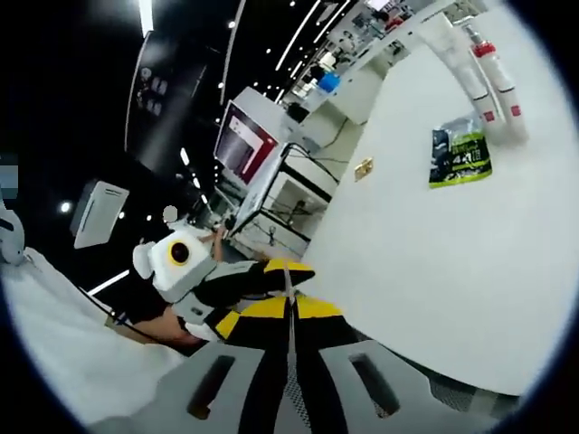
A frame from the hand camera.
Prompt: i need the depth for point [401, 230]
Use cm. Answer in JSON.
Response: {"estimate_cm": 26.2}

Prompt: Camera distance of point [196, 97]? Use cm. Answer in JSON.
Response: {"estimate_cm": 48.9}

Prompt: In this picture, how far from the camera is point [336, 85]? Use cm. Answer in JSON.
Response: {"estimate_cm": 237.7}

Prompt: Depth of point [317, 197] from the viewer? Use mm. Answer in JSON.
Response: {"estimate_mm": 2030}

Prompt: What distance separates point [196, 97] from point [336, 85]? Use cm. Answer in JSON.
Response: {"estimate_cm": 264.7}

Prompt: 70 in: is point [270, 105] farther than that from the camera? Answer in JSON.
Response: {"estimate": true}

